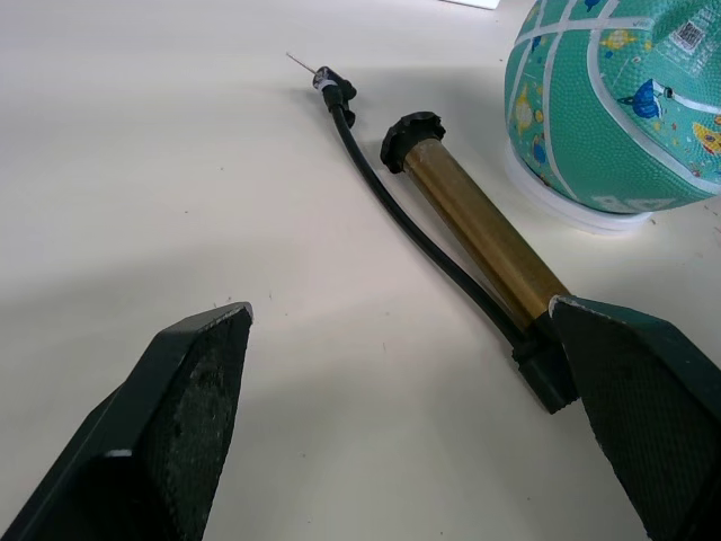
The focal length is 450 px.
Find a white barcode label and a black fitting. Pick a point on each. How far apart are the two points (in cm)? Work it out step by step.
White barcode label: pixel (690, 34), depth: about 20.6 cm
Black fitting: pixel (414, 129), depth: about 26.5 cm
Gap in the image plane: about 12.5 cm
Depth gap = 26.5 - 20.6 = 5.9 cm
Distance = sqrt(gap in the image plane^2 + depth gap^2) = sqrt(12.5^2 + 5.9^2) = 13.8 cm
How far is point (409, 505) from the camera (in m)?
0.153
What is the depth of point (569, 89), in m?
0.231
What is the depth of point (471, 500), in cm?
15.8
